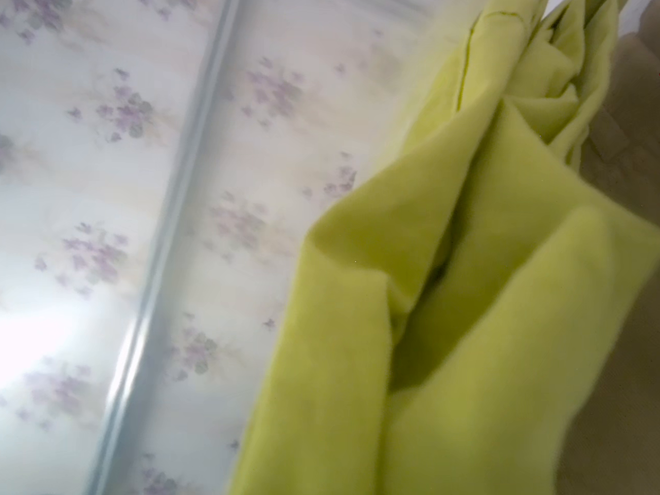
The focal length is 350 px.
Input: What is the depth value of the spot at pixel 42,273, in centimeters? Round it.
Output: approximately 57 centimeters
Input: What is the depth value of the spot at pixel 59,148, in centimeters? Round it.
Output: approximately 56 centimeters
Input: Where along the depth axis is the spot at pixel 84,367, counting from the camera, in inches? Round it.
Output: approximately 23 inches
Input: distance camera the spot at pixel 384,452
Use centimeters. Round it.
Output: approximately 7 centimeters
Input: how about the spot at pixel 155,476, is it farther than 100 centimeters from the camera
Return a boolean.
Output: false
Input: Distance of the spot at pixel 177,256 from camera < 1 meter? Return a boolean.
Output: true
